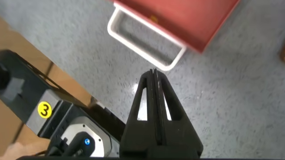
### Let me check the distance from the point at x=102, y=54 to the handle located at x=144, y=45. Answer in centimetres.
Straight line: 10.1cm.

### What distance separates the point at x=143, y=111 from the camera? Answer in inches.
The point at x=143, y=111 sits about 12.3in away.

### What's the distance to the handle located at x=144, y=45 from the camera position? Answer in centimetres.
It's about 29.8cm away.

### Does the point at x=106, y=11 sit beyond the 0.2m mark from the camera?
yes

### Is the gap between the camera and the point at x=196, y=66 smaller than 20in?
yes

